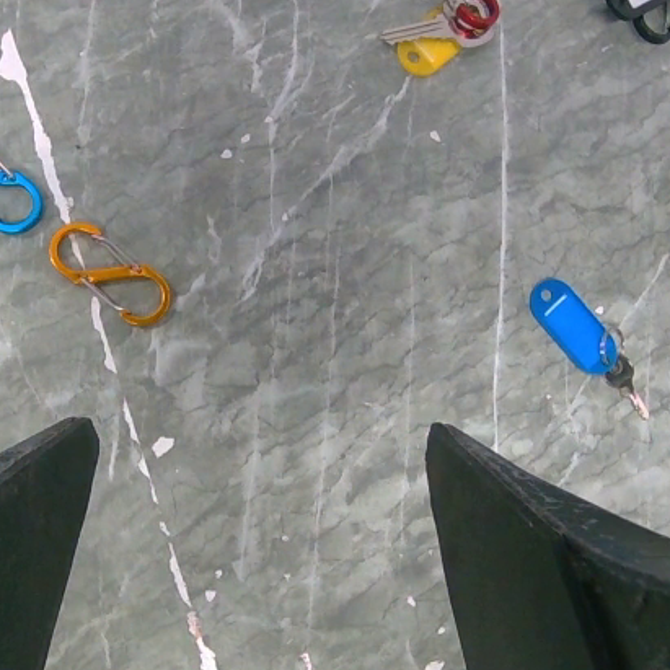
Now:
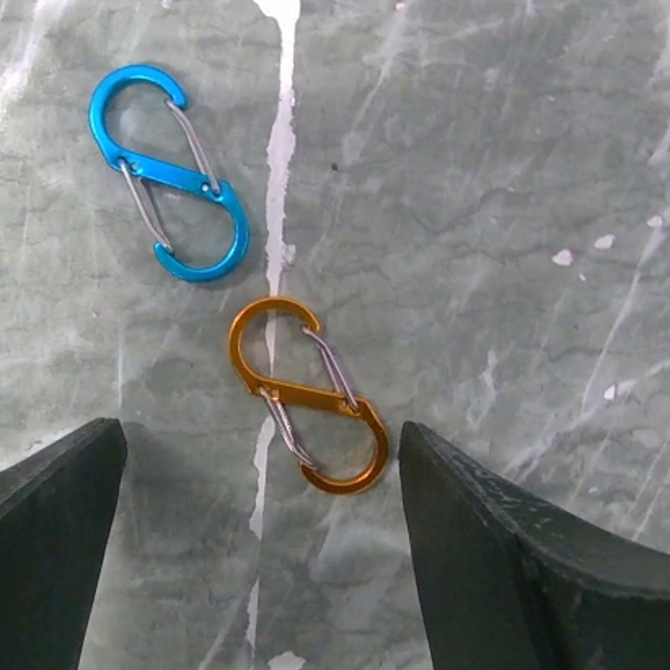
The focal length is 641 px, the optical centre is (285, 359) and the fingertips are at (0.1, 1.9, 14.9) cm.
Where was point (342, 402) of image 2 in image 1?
[131, 270]
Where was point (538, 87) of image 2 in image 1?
[175, 71]
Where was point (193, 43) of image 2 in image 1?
out of view
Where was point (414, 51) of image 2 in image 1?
[99, 74]
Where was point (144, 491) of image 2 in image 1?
[32, 369]
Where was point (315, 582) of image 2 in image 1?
[160, 387]
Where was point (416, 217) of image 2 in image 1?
[135, 159]
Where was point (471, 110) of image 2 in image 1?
[143, 94]
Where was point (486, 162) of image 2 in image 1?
[162, 117]
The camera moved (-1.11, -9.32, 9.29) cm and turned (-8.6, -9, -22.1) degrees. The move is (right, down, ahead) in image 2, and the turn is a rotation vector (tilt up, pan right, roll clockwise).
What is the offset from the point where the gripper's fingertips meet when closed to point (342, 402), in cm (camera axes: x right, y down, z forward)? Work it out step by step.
Same point in image 1: (131, 270)
Lens distortion: small
Without the rotation = (131, 270) rotated by (8.6, 9, 22.1) degrees = (292, 140)
Disparity in y = 140 - 402 = -262 px
Pixels from centre = 140 - 359 = -219 px
Depth = (focal length · move down - pixels from centre · move ahead) / disparity = (641 · (-9.32) - (-219) · 9.29) / (-262) = (-5974.12 - (-2034.51)) / (-262) = -3939.61 / (-262) = 15.0 cm
Right of the camera = (x - centre x) · depth / focal length = (342 - 285) · 15.0 / 641 = 1.3 cm
Down from the camera = (y - centre y) · depth / focal length = (402 - 359) · 15.0 / 641 = 1.0 cm
Offset = (right, down, depth) - fingertips = (1.3, 1.0, 15.0) - (0.1, 1.9, 14.9) = (1.2, -0.9, 0.1) cm
Would the fingertips close on that exact spot? maybe
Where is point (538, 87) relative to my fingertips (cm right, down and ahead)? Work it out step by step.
Same point in image 1: (175, 71)
Lens distortion: small
Without the rotation = (175, 71) rotated by (8.6, 9, 22.1) degrees = (415, -54)
Disparity in y = -54 - 87 = -141 px
Pixels from centre = -54 - 359 = -413 px
Depth = (focal length · move down - pixels from centre · move ahead) / disparity = (641 · (-9.32) - (-413) · 9.29) / (-141) = (-5974.12 - (-3836.77)) / (-141) = -2137.35 / (-141) = 15.2 cm
Right of the camera = (x - centre x) · depth / focal length = (538 - 285) · 15.2 / 641 = 6.0 cm
Down from the camera = (y - centre y) · depth / focal length = (87 - 359) · 15.2 / 641 = -6.4 cm
Offset = (right, down, depth) - fingertips = (6.0, -6.4, 15.2) - (0.1, 1.9, 14.9) = (5.9, -8.3, 0.3) cm
Would the fingertips close on that exact spot? no
